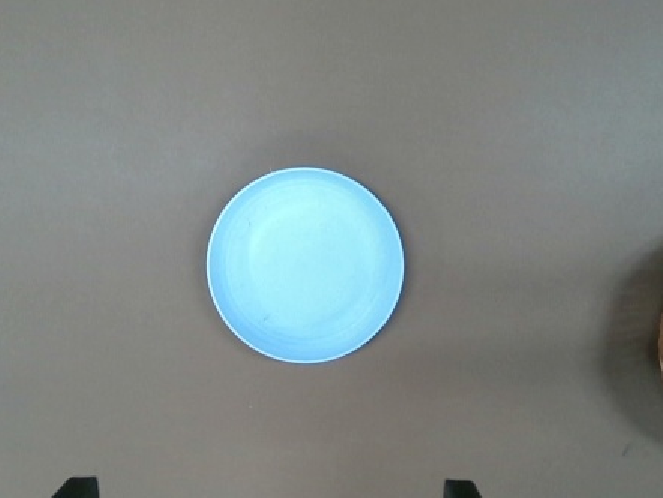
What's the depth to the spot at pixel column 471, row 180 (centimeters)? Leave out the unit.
60.8

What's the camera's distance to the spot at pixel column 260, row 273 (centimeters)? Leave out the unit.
60.9

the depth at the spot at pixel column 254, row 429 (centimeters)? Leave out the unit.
62.7

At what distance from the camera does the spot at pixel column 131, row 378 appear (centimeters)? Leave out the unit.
62.1

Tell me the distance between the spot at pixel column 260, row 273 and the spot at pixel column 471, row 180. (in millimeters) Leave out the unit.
238

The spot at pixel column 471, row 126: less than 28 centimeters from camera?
No

